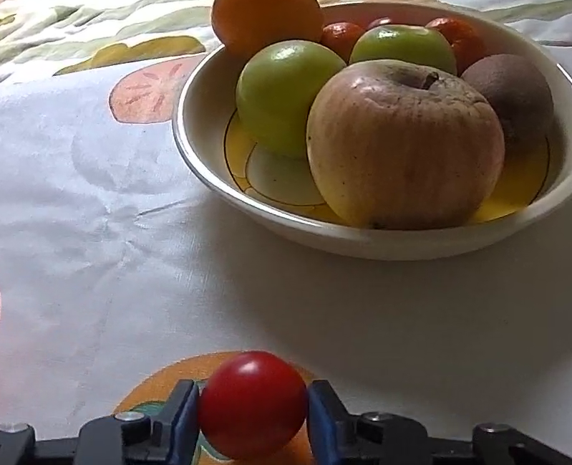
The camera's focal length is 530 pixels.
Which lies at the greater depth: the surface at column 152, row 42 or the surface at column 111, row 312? surface at column 152, row 42
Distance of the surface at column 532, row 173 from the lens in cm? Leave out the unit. 22.8
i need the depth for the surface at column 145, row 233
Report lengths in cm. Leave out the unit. 24.1
